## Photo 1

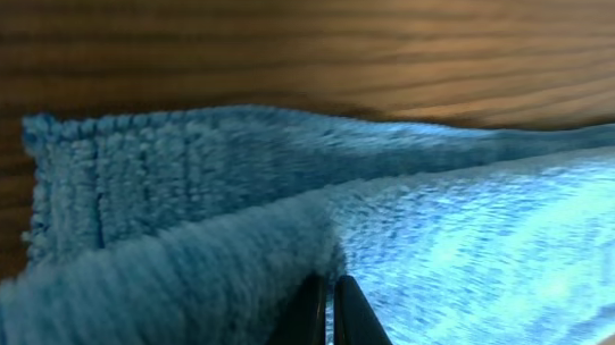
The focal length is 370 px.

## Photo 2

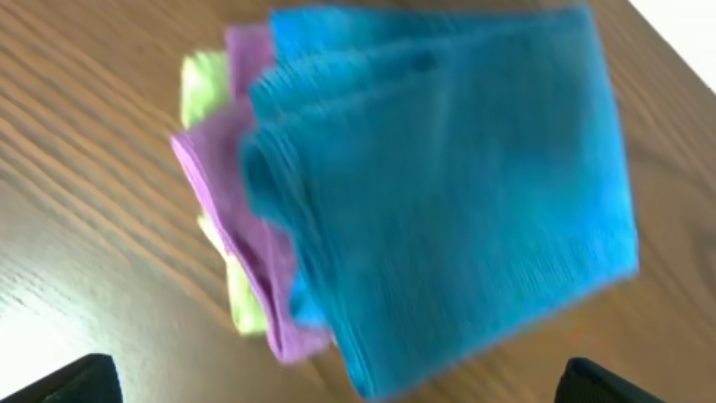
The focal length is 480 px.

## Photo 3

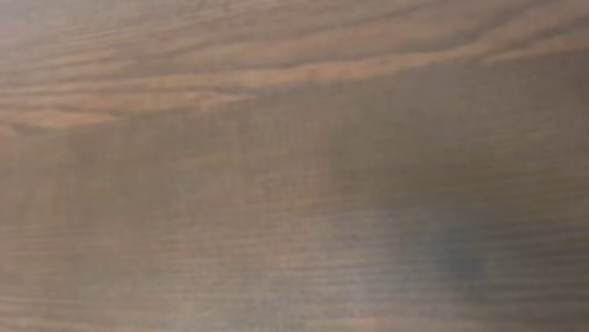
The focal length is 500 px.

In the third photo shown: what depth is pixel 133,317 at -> Approx. 28.8 centimetres.
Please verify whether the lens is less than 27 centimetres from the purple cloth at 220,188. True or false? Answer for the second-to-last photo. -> True.
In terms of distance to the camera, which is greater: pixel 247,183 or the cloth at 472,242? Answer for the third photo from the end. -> The cloth at 472,242.
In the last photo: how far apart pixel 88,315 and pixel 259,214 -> Approx. 12.4 centimetres.
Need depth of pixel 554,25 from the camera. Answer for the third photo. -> Approx. 30.7 centimetres.
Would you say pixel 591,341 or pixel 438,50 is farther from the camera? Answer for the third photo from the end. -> Pixel 591,341.
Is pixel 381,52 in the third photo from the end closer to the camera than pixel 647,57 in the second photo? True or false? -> True.
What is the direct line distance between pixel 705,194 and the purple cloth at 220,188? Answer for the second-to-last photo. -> Approx. 39.0 centimetres.
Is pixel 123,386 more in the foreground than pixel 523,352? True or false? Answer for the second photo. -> True.
